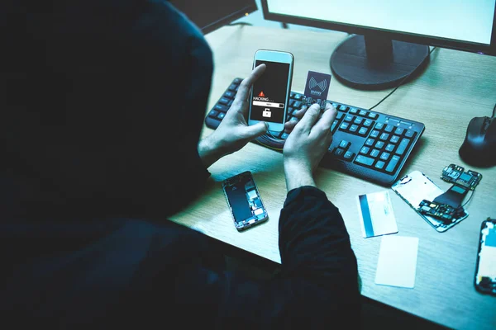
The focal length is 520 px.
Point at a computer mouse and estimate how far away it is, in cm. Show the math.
Pixel: (479, 143)
Edges: (476, 165), (484, 116)
Apparent span = √((484 − 476)² + (165 − 116)²) = 50 px
Actual span ≈ 8.4 cm
Depth = focal length × actual span / apparent span = 520 × 8.4 / 50 = 87.4 cm
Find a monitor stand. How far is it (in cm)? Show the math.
Pixel: (375, 61)
Edges: (331, 65), (427, 55)
Apparent span = √((427 − 331)² + (65 − 55)²) = 97 px
Actual span ≈ 20.3 cm
Depth = focal length × actual span / apparent span = 520 × 20.3 / 97 = 108.8 cm
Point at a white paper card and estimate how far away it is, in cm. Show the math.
Pixel: (397, 261)
Edges: (393, 285), (402, 236)
Apparent span = √((402 − 393)² + (285 − 236)²) = 50 px
Actual span ≈ 7.9 cm
Depth = focal length × actual span / apparent span = 520 × 7.9 / 50 = 82.2 cm
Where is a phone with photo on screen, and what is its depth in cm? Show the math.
Pixel: (271, 89)
Edges: (269, 129), (276, 50)
Apparent span = √((276 − 269)² + (129 − 50)²) = 79 px
Actual span ≈ 14.8 cm
Depth = focal length × actual span / apparent span = 520 × 14.8 / 79 = 97.4 cm
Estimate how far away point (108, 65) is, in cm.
66.1
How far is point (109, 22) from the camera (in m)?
0.652
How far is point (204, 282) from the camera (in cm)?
74.5
